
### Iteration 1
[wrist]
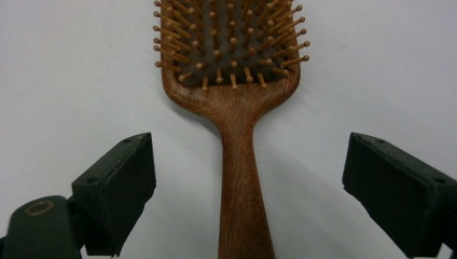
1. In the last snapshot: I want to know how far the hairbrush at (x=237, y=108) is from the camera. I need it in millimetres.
131

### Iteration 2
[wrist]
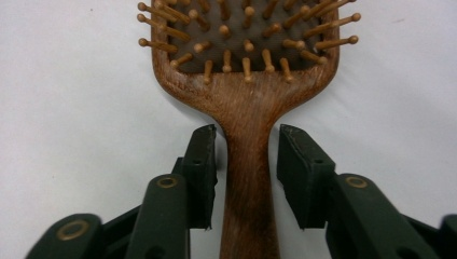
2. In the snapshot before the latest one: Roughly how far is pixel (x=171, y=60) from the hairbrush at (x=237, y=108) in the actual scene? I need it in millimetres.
44
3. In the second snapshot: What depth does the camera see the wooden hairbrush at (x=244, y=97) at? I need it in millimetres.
89
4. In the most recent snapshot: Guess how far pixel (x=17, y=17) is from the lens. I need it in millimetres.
122
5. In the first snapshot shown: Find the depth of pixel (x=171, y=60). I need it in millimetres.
128
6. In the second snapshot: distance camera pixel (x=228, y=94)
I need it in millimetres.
89
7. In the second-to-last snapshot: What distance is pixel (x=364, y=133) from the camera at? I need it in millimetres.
147
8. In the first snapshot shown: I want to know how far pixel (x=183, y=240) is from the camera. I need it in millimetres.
129
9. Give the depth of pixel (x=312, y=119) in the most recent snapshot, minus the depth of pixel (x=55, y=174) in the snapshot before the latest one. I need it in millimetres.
-21
